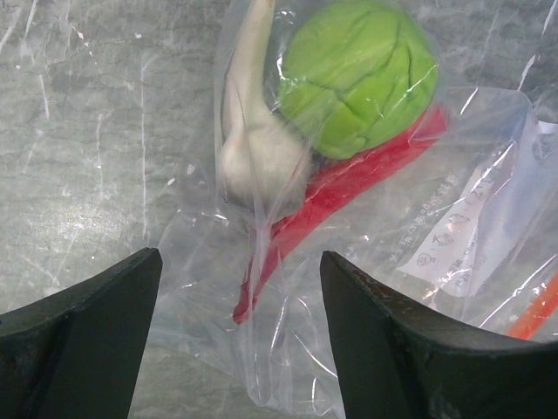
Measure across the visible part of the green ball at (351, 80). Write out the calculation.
Real size ≈ 6.3 cm
Endpoints: (300, 129), (413, 22)
Apparent size = √((413 − 300)² + (129 − 22)²) = 156 px
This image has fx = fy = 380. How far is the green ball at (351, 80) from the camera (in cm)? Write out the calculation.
Distance from the camera = focal length × real size ÷ apparent size = 380 × 6.3 ÷ 156 = 15.3 cm
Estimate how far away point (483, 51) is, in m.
0.22
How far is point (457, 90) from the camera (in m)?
0.23
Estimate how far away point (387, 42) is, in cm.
14.6
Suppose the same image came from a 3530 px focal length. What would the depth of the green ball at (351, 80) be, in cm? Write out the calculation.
Distance from the camera = focal length × real size ÷ apparent size = 3530 × 6.3 ÷ 156 = 142.6 cm
